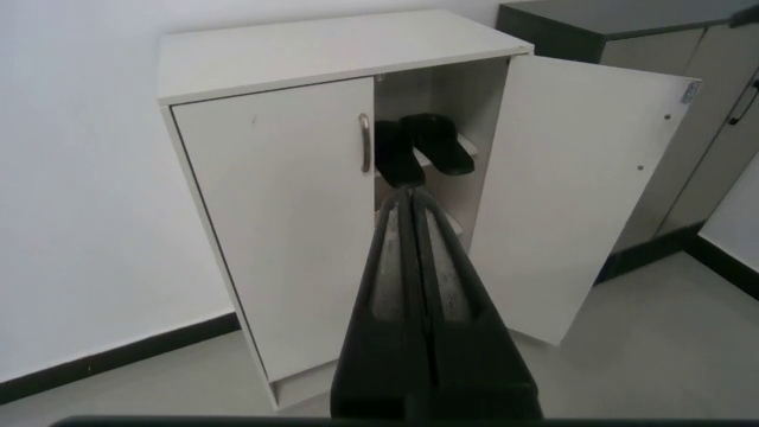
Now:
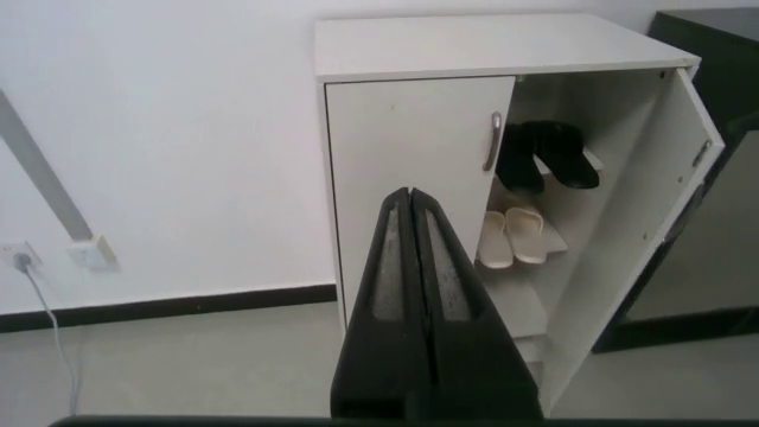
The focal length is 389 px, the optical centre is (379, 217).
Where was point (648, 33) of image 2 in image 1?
[494, 24]
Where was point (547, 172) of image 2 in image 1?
[427, 163]
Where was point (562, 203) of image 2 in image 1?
[447, 190]
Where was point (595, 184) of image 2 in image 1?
[472, 168]
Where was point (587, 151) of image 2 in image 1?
[461, 138]
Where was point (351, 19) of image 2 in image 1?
[204, 32]
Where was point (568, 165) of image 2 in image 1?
[446, 154]
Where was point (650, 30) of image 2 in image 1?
[497, 20]
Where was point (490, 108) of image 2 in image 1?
[355, 110]
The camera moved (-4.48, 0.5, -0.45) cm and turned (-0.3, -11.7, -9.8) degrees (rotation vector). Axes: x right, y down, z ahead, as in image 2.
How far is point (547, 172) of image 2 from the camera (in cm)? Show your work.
Same point in image 1: (427, 163)
Lens distortion: small
Without the rotation = (427, 163) rotated by (0.3, 11.7, 9.8) degrees = (520, 175)
Parallax in x = 520 − 547 = -27 px
Pixels from centre = 520 − 379 = 141 px
Depth = (focal length × move right − pixels from centre × move ahead) ÷ parallax = (389 × (-4.48) − 141 × (-0.45)) ÷ (-27) = (-1742.72 − (-63.45)) ÷ (-27) = -1679.27 ÷ (-27) = 62.2 cm
